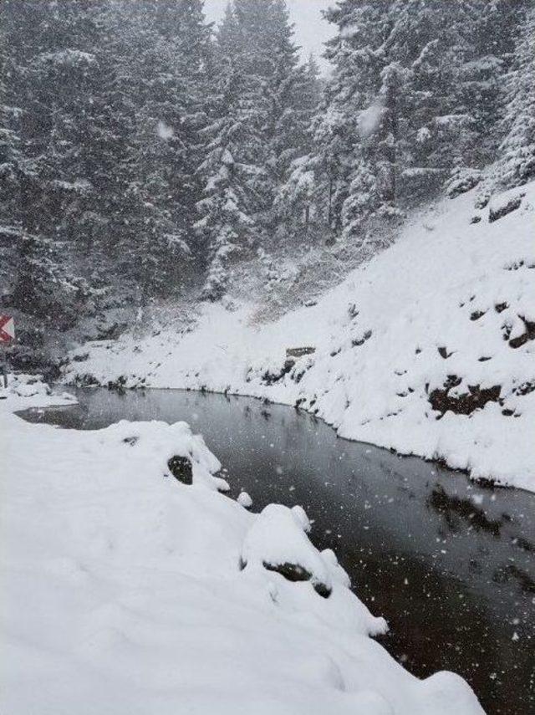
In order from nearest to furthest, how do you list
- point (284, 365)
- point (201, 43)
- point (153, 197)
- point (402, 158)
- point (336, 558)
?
point (336, 558) → point (284, 365) → point (402, 158) → point (153, 197) → point (201, 43)

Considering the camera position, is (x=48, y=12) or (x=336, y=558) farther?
(x=48, y=12)

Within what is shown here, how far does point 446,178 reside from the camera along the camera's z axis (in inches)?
1042

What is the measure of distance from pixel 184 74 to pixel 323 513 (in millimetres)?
37635

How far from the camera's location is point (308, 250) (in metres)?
31.9

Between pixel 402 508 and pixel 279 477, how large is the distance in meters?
3.15

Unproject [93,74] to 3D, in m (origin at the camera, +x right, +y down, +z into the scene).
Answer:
(-11.49, -18.63, 30.55)

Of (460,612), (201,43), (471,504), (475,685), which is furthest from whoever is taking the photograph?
(201,43)

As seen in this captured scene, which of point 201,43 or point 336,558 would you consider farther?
point 201,43

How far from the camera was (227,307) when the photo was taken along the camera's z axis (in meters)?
30.4

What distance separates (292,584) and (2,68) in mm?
30343

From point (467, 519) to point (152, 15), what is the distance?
160ft

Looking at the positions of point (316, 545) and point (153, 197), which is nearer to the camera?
point (316, 545)

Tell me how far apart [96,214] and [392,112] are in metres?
19.0

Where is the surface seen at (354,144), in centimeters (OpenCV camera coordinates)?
(503, -1238, 2691)

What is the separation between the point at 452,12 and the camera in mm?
23516

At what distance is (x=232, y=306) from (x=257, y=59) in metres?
22.3

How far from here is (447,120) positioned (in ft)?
75.5

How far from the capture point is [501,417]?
34.5ft

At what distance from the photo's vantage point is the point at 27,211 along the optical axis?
2738cm

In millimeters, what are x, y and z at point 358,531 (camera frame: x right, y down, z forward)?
(1635, 3135, 8352)

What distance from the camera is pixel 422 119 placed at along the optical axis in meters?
25.2

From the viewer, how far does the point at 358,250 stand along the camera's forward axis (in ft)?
85.0
